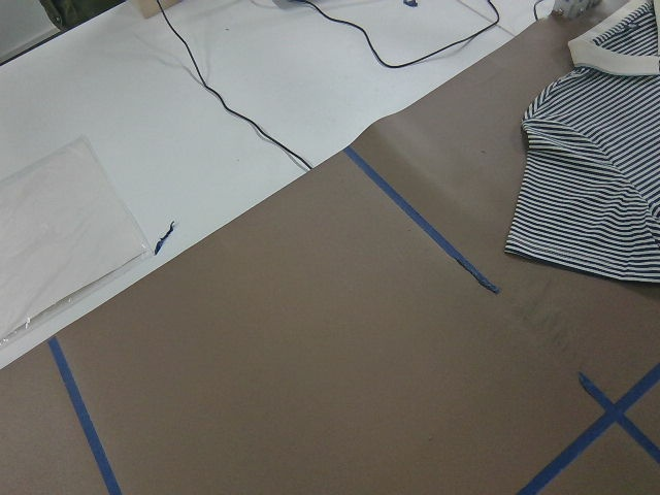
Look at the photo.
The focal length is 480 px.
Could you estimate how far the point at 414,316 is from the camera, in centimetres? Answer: 49.0cm.
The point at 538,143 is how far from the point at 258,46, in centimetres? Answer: 55.3cm.
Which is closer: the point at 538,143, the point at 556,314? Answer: The point at 556,314.
